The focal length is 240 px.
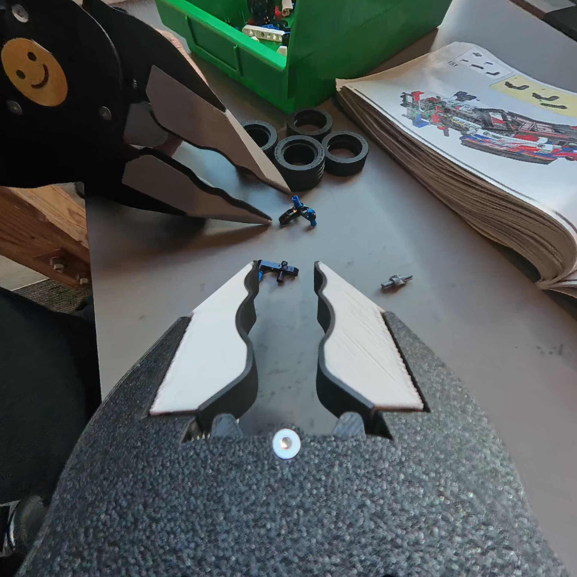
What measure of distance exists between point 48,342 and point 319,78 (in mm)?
320

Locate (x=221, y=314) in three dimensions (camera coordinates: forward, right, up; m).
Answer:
(0.094, -0.026, -0.010)

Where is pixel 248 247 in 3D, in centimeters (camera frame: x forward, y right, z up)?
(19.1, -3.2, 3.2)

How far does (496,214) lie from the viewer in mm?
173

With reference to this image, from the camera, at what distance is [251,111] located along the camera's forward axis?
0.255 meters

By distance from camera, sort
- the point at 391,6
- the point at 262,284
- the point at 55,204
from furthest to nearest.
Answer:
1. the point at 55,204
2. the point at 391,6
3. the point at 262,284

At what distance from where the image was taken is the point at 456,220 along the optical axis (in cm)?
19.8

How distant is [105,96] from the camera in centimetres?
12.9

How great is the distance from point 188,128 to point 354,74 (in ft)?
0.730

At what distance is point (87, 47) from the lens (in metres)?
0.118

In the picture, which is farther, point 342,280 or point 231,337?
point 342,280

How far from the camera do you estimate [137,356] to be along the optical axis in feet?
0.524

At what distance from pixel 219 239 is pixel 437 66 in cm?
31.7

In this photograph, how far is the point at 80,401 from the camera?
173 mm

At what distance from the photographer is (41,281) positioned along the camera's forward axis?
3.071 feet

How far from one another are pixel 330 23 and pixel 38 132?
0.720ft

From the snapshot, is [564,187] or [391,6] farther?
[391,6]

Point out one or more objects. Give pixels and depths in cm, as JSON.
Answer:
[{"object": "black cross axle", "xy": [275, 267], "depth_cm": 17.5}, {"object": "small grey axle connector", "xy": [395, 281], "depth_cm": 17.0}, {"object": "grey bench", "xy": [406, 359], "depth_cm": 7.6}, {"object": "green plastic parts bin", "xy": [265, 59], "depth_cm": 20.2}, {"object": "thick open instruction booklet", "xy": [468, 131], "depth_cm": 20.4}]
